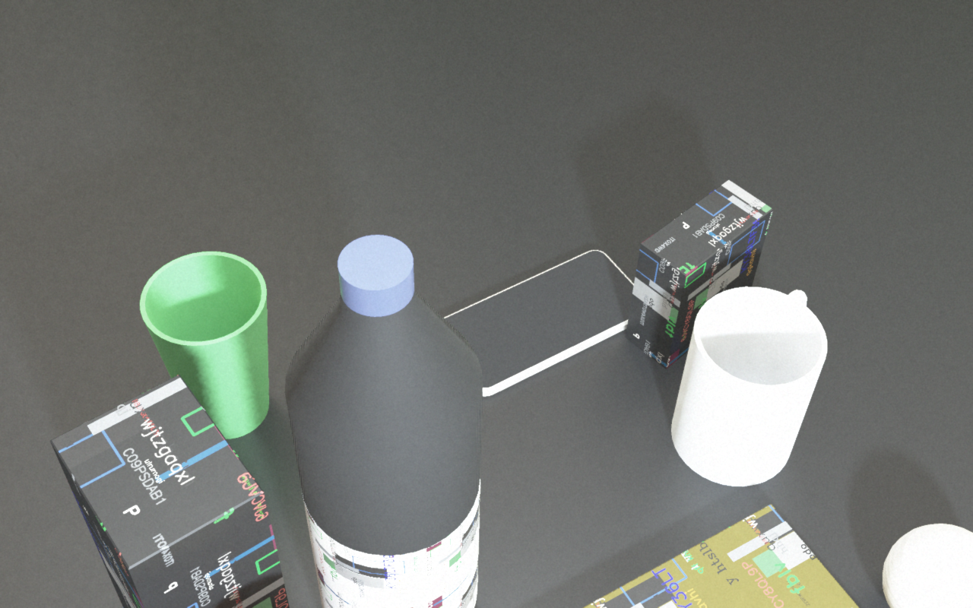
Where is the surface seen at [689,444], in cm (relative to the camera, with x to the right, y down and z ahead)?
(13.0, 9.0, 78.5)

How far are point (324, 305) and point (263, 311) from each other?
0.147 metres

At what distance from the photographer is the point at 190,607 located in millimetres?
602

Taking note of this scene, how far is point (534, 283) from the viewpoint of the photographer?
889 millimetres

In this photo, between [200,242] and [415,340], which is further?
[200,242]

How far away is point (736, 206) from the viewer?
0.817m

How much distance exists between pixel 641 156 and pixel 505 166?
11.1cm

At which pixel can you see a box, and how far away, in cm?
[694, 268], 78.0 cm

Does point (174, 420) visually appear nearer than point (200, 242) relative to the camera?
Yes

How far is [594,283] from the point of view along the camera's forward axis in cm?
89.0

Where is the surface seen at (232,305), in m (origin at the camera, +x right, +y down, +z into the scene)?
(-0.162, 0.001, 0.788)

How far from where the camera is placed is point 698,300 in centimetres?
81.8

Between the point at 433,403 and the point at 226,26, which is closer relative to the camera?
the point at 433,403

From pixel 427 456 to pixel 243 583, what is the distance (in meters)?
0.155

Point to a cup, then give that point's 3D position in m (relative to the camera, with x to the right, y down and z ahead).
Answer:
[209, 313], at (-0.179, 0.006, 0.793)

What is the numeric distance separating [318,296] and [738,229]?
30.1 centimetres

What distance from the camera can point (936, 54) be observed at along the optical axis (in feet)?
3.561

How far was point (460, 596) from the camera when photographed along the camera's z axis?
2.118 feet

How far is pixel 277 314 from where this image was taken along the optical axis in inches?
34.49
